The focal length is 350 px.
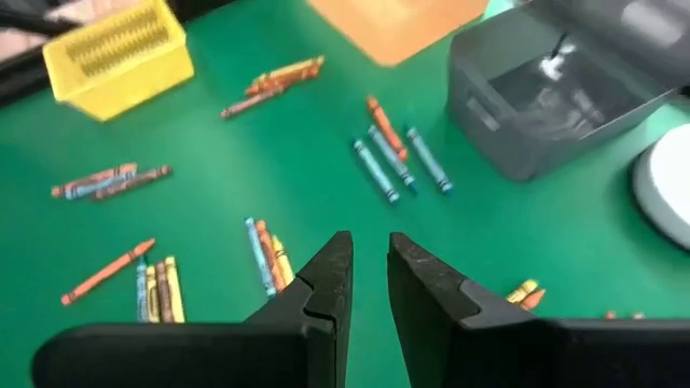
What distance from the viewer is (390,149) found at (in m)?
0.359

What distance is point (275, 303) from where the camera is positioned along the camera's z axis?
64 mm

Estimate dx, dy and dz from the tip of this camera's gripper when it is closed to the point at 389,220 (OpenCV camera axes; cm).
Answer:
(3.3, 1.0, 22.0)

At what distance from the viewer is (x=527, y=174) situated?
316 mm

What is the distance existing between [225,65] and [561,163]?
405 mm

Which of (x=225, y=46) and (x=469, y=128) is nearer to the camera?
(x=469, y=128)

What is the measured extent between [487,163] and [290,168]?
19.9 cm

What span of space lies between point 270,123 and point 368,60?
0.474 ft

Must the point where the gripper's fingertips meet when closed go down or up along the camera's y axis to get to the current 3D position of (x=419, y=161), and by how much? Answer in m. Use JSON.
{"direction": "up", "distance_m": 0.048}

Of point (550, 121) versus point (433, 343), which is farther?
point (550, 121)

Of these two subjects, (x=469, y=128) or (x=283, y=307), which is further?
(x=469, y=128)

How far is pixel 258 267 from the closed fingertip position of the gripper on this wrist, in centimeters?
23.4

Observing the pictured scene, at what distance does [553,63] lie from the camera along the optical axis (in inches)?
15.51

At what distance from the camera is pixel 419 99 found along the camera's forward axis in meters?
0.395

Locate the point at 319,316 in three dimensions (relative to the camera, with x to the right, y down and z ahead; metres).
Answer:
(-0.004, 0.021, 0.060)

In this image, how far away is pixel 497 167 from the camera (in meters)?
0.337

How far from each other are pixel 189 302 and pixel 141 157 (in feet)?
0.610

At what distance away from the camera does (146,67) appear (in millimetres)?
406

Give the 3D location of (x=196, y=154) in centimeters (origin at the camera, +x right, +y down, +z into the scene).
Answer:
(-16.4, -4.0, 39.2)

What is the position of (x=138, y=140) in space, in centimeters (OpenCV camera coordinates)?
(-24.1, -5.8, 41.1)

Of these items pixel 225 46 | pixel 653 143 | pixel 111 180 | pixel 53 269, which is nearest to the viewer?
pixel 653 143

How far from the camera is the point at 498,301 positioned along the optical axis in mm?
66

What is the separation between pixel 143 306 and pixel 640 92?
20.69 inches

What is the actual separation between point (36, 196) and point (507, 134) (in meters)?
0.492

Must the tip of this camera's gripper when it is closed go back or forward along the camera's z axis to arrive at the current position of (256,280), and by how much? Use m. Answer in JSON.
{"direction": "forward", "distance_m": 0.206}

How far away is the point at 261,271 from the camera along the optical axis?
312 millimetres

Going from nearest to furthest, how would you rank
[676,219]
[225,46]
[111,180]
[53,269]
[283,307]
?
[283,307] → [676,219] → [53,269] → [111,180] → [225,46]
